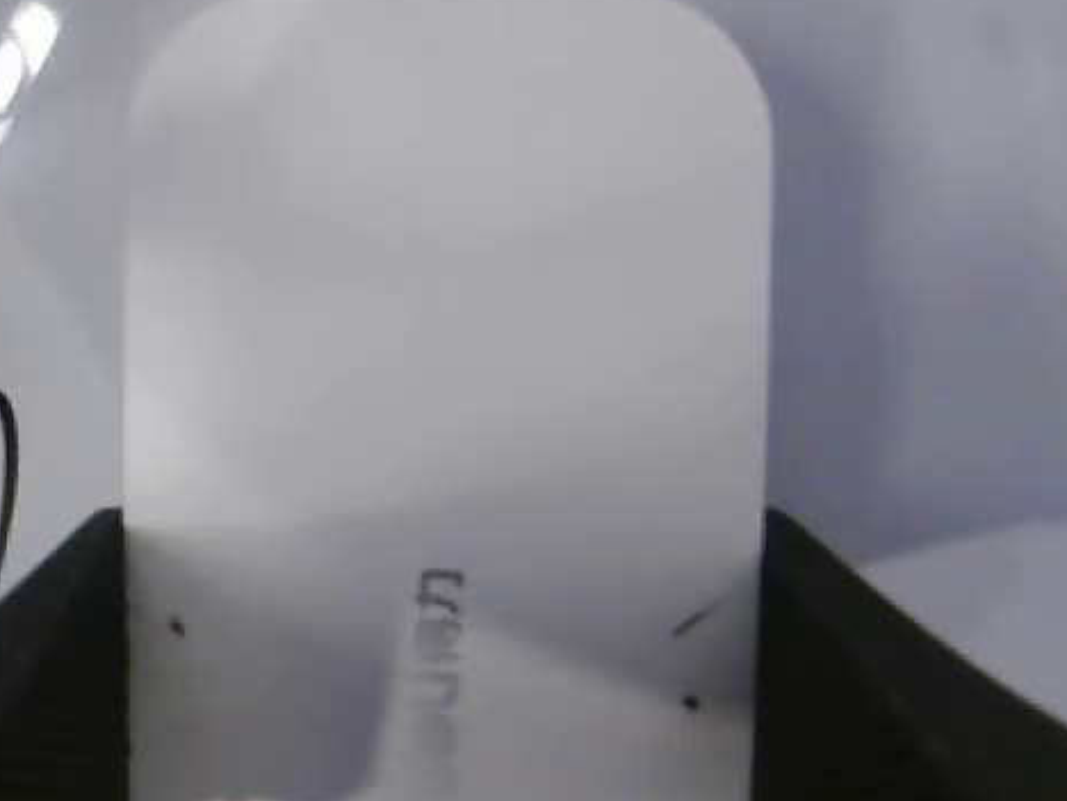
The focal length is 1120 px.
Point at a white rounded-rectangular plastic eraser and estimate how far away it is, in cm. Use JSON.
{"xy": [448, 311], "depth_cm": 10.3}
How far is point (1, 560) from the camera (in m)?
0.15
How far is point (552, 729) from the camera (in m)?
0.11
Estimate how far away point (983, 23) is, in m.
0.13
